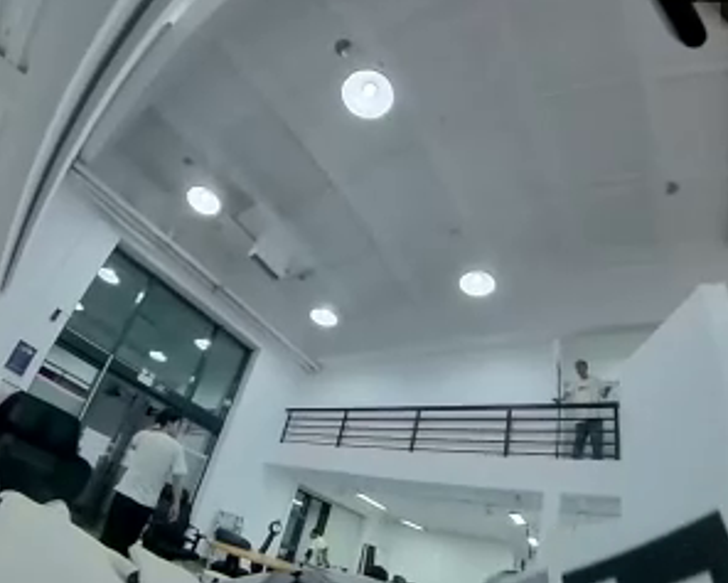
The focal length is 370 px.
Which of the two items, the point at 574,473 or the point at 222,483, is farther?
the point at 222,483

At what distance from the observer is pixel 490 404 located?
17.922 feet

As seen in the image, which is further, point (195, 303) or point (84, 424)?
point (195, 303)

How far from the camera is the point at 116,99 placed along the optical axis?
4.070m

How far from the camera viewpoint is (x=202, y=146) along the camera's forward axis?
5.403 metres

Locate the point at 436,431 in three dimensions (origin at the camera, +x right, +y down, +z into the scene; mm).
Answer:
(1179, 2109, 5453)

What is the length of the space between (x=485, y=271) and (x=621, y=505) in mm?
3513

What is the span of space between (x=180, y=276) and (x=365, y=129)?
149.31 inches

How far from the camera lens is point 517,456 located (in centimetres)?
460.5

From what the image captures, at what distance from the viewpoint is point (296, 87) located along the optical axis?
4693 millimetres

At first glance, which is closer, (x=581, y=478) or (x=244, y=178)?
(x=581, y=478)

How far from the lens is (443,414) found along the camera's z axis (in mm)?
5594

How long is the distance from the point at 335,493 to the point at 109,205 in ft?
21.607

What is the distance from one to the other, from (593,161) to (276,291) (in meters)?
5.569

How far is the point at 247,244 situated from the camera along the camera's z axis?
6.121 metres

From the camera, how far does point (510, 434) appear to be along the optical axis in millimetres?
4896

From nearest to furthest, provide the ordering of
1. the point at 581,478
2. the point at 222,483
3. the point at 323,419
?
the point at 581,478 → the point at 222,483 → the point at 323,419

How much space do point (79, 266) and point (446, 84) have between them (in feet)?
18.127

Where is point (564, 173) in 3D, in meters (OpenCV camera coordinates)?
(2.598, -1.607, 4.782)

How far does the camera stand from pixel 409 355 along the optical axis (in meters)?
6.972

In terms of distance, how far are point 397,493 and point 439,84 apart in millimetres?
5957

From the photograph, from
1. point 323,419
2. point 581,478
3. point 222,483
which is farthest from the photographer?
point 323,419

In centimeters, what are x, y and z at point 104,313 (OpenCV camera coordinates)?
(-407.0, 16.0, 501.1)
